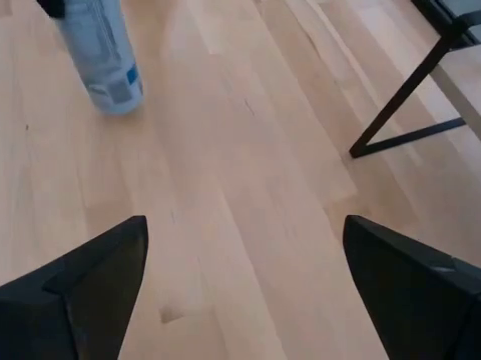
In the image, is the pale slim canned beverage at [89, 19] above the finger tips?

yes

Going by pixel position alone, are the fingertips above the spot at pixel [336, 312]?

yes

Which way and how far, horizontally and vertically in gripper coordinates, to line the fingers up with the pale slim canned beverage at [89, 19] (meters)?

left: 0.116 m, up: 0.086 m

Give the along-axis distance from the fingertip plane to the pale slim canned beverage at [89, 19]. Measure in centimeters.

20.4 cm

